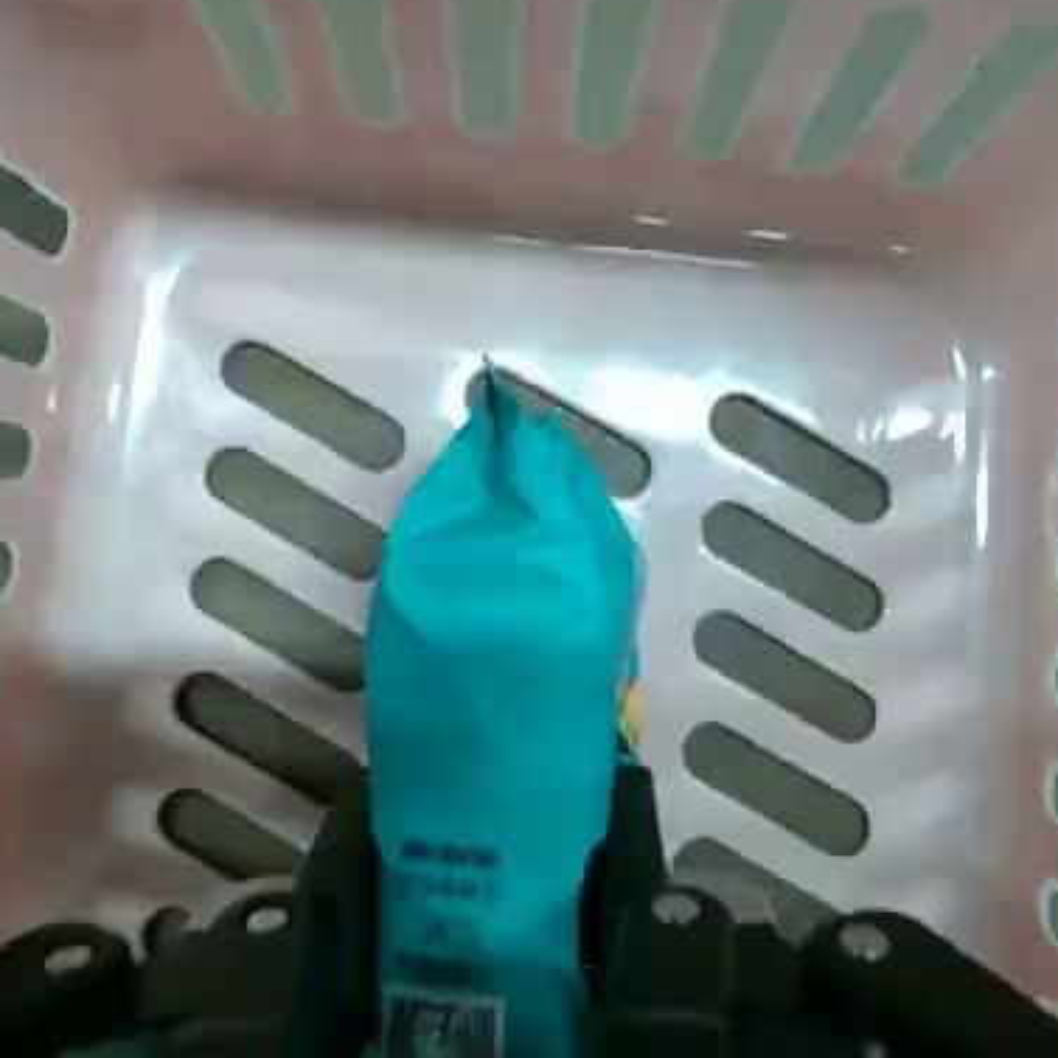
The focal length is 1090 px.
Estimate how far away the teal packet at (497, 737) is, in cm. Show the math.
Actual size ≈ 3.0 cm
Edge pixels: (369, 730), (618, 745)
Apparent size = √((618 - 369)² + (745 - 730)²) = 249 px
Distance = focal length · actual size / apparent size = 1090 · 3.0 / 249 = 13.1 cm
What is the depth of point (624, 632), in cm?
13.6
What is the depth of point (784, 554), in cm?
18.1
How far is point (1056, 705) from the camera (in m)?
0.160
